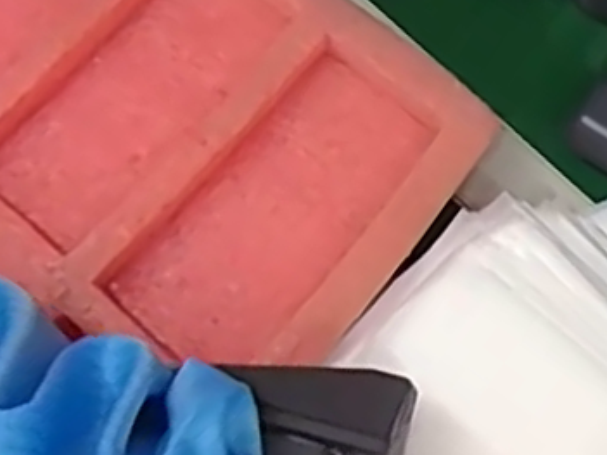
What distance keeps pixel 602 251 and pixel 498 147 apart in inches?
2.55

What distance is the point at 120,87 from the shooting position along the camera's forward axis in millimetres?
470

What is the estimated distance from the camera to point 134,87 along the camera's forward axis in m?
0.470

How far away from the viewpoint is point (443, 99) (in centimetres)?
42.0

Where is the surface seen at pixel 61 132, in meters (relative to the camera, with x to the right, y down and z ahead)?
(-0.103, -0.043, 0.465)

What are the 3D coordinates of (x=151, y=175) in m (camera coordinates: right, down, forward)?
(-0.061, -0.022, 0.432)

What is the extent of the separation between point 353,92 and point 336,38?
0.025 meters

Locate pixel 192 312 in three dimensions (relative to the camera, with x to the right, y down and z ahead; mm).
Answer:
(-43, 33, 430)

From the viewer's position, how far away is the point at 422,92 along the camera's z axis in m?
0.423

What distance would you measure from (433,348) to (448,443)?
3.4cm

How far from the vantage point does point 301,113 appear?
1.466 ft

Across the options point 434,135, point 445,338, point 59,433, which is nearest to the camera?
point 59,433

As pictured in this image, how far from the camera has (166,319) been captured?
0.430m

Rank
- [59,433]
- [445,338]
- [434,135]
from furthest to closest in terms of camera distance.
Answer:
[434,135]
[445,338]
[59,433]

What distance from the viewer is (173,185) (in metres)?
0.429

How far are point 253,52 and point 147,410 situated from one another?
17.8cm

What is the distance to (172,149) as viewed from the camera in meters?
0.444

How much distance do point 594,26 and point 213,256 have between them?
23.0 cm

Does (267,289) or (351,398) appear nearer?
(351,398)

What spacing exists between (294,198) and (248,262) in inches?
1.30

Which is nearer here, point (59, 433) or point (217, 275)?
point (59, 433)

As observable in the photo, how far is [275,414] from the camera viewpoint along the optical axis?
34.2cm
